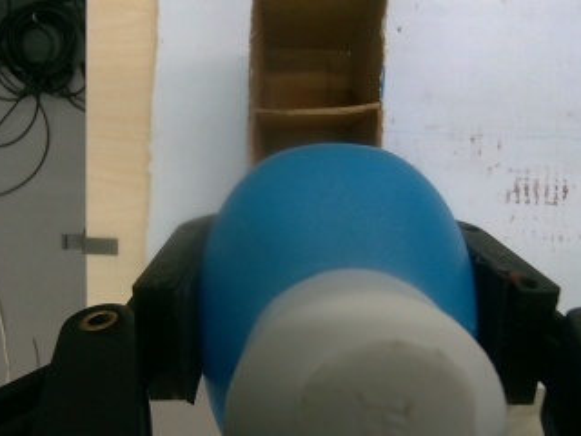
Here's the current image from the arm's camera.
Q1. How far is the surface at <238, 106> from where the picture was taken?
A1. ~468 mm

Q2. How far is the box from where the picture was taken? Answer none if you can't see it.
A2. ~450 mm

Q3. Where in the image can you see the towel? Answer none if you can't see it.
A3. none

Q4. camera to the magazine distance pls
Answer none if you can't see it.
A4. none

